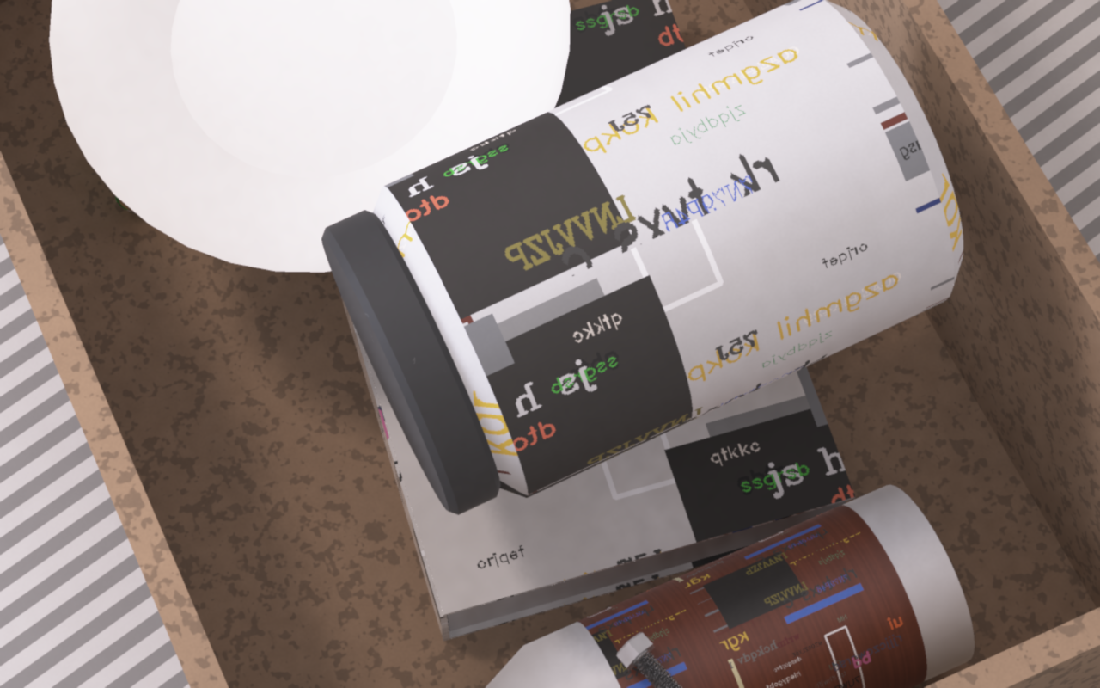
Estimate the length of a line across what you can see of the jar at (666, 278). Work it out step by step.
Physical size ≈ 8.7 cm
Opposite edges: (582, 97), (724, 404)
Apparent size = √((724 − 582)² + (404 − 97)²) = 338 px
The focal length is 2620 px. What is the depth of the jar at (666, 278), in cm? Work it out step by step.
Distance = focal length × physical size ÷ apparent size = 2620 × 8.7 ÷ 338 = 67.4 cm
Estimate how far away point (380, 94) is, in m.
0.760
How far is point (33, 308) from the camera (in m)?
0.687
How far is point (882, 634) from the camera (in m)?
0.718
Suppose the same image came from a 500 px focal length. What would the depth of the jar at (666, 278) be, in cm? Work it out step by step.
Distance = focal length × physical size ÷ apparent size = 500 × 8.7 ÷ 338 = 12.9 cm
